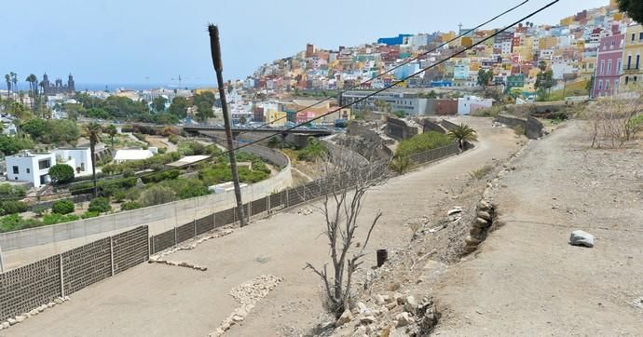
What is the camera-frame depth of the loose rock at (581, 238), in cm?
739.8
